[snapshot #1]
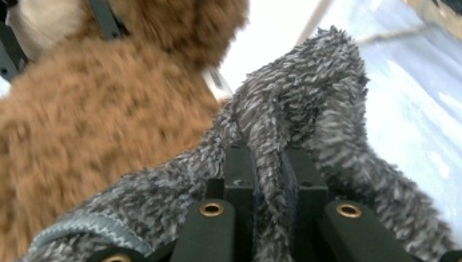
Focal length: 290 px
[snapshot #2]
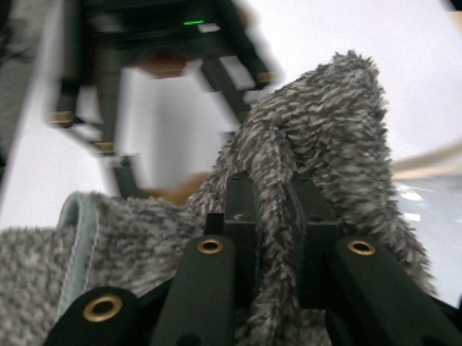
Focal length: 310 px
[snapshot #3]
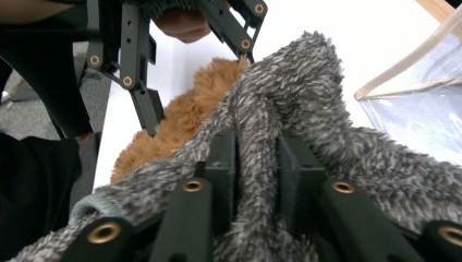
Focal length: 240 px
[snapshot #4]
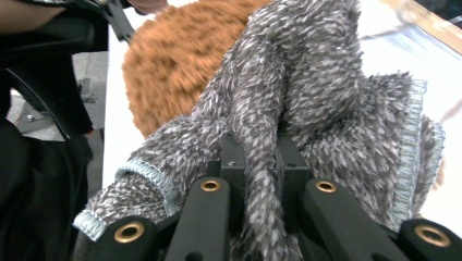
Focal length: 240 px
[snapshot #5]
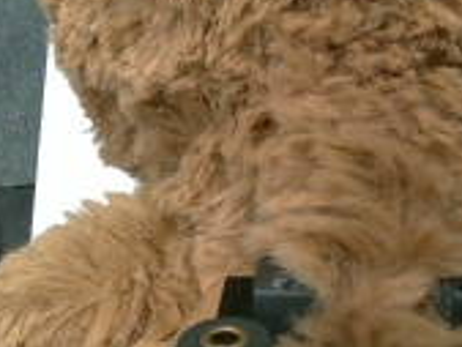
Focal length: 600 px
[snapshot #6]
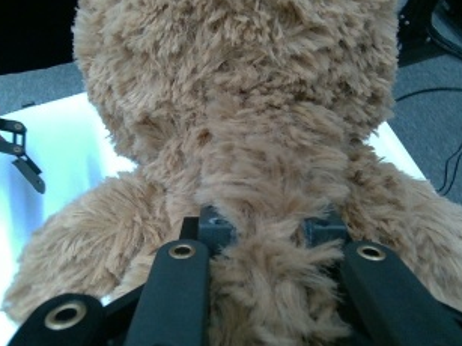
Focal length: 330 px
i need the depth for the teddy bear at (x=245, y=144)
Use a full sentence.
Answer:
Relative to the camera, the teddy bear at (x=245, y=144) sits at a depth of 3.6 inches.
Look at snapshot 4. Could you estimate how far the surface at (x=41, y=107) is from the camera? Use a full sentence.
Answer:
The z-distance from the camera to the surface at (x=41, y=107) is 50.0 inches.
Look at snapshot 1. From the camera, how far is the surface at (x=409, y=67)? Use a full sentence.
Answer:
The surface at (x=409, y=67) sits 12.1 inches from the camera.
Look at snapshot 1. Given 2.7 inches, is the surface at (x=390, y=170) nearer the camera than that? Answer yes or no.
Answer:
No.
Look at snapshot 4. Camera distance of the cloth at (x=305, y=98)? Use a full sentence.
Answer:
Measured from the camera, the cloth at (x=305, y=98) is 3.7 inches away.
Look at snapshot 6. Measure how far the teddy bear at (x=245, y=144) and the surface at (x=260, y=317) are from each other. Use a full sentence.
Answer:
Going straight from the teddy bear at (x=245, y=144) to the surface at (x=260, y=317) covers 1.7 inches.
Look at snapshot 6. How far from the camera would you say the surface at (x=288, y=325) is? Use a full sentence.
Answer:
The picture puts the surface at (x=288, y=325) at a depth of 2.8 inches.
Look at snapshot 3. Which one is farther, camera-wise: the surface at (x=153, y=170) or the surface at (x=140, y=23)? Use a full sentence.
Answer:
For the surface at (x=153, y=170) versus the surface at (x=140, y=23), the deeper object is the surface at (x=140, y=23).
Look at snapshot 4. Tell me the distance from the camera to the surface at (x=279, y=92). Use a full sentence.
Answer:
The surface at (x=279, y=92) has a depth from the camera of 3.7 inches.
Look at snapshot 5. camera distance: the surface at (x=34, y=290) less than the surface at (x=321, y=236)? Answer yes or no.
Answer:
No.
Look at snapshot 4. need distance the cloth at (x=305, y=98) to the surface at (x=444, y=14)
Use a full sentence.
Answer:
A string stretched from the cloth at (x=305, y=98) to the surface at (x=444, y=14) would measure 16.9 inches.
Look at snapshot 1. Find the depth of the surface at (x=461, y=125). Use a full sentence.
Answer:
The depth at the surface at (x=461, y=125) is 10.0 inches.
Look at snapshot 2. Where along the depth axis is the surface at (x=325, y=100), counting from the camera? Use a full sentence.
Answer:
The surface at (x=325, y=100) sits 3.6 inches from the camera.
